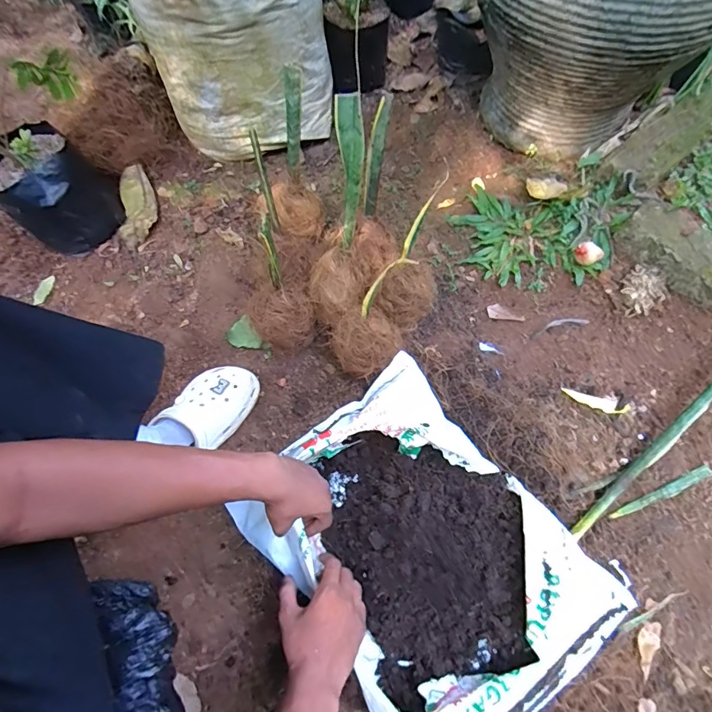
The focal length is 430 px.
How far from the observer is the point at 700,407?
61.5 centimetres

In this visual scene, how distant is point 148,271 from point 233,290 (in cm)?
15.8

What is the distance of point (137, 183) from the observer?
0.815 m

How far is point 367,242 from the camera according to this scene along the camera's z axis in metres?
0.690

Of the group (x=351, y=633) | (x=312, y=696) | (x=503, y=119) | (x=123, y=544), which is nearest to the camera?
(x=312, y=696)

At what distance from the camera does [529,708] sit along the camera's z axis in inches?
20.35

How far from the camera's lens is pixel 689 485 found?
612 mm

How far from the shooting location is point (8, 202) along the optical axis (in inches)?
26.81

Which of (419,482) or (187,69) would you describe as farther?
(187,69)

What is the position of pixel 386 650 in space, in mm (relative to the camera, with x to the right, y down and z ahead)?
(39, 373, 549)

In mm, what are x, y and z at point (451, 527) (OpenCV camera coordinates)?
(126, 226, 571)

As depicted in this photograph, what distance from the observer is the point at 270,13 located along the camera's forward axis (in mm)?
657

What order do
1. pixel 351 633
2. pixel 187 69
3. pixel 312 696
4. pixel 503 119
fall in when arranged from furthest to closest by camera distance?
pixel 503 119 > pixel 187 69 > pixel 351 633 > pixel 312 696

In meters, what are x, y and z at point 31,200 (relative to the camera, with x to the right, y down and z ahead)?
(-0.515, -0.247, 0.690)

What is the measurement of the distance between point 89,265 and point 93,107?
28.6 cm

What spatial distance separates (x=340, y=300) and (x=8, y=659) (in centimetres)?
52.3

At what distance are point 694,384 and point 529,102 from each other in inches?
21.08

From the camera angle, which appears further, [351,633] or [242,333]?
[242,333]

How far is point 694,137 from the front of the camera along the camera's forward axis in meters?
0.762

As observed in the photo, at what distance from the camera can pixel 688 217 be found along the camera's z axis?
0.700 meters

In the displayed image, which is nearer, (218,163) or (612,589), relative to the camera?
(612,589)

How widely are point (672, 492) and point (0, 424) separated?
0.778 m

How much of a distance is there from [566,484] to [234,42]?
32.39 inches
